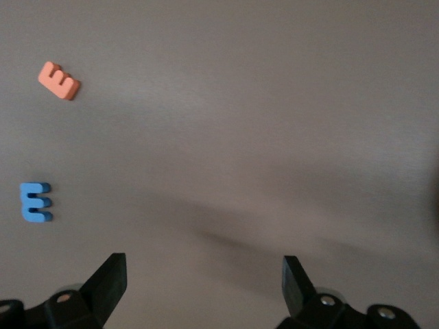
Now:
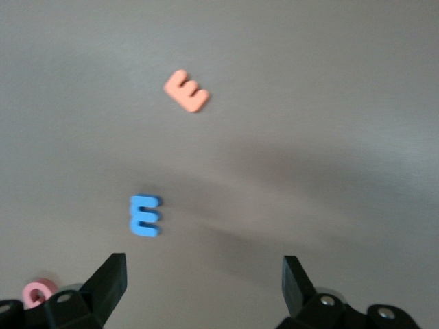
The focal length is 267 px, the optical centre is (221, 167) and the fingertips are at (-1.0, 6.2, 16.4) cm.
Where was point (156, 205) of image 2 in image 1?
[44, 191]
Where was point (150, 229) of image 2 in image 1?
[40, 215]
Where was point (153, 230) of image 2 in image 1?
[44, 216]
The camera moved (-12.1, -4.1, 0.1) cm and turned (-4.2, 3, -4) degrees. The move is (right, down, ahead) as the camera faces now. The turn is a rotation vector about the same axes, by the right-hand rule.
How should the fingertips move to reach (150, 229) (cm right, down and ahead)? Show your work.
Same point in image 1: (40, 215)
Lens distortion: small
Without the rotation = (40, 215) rotated by (4.2, -3, 4) degrees = (18, 183)
Shift in x = 18 - 150 = -132 px
Pixels from centre = 18 - 221 = -203 px
Depth = (focal length * move right - pixels from centre * move ahead) / shift = (267 * (-12.1) - (-203) * 0.1) / (-132) = (-3230.7 - (-20.3)) / (-132) = -3210.4 / (-132) = 24.3 cm
Right of the camera = (x - centre x) * depth / focal length = (150 - 221) * 24.3 / 267 = -6.5 cm
Down from the camera = (y - centre y) * depth / focal length = (229 - 167) * 24.3 / 267 = 5.6 cm
From the fingertips = (right, down, depth) - fingertips = (-6.5, 5.6, 24.3) - (-1.0, 6.2, 16.4) = (-5.5, -0.6, 7.9) cm
Between the fingers? no
